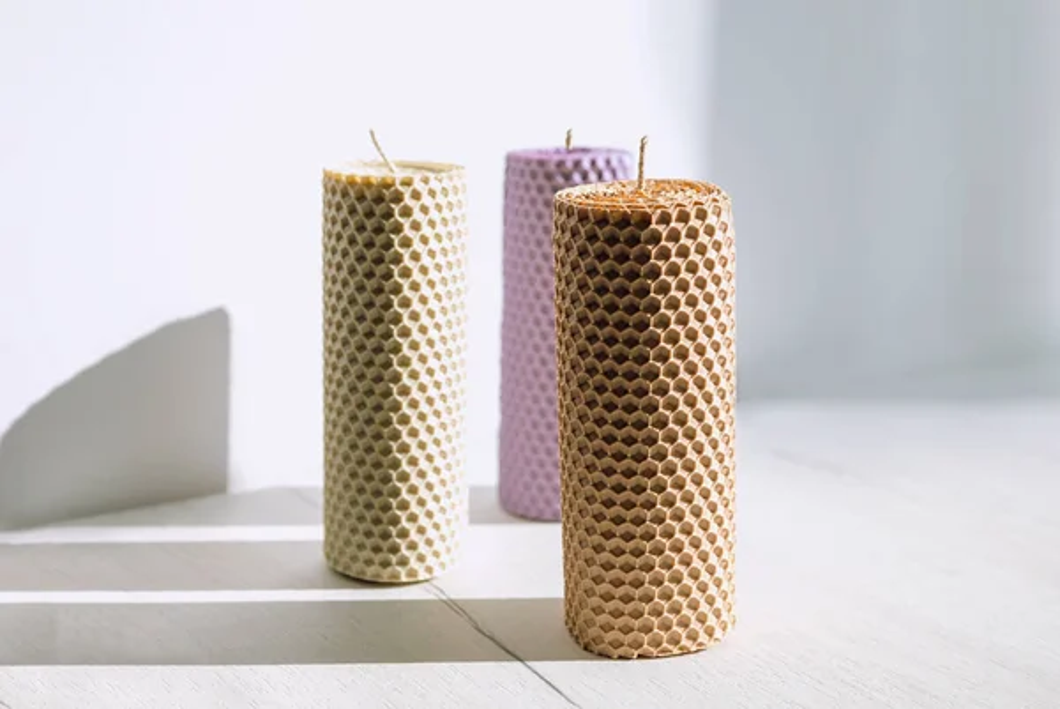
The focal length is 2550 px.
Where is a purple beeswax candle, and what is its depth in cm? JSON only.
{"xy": [536, 320], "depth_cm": 85.7}
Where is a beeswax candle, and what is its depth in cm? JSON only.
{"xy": [647, 414], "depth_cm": 73.8}
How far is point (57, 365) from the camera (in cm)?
85.0
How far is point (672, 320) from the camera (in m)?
0.733
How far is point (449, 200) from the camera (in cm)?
80.1
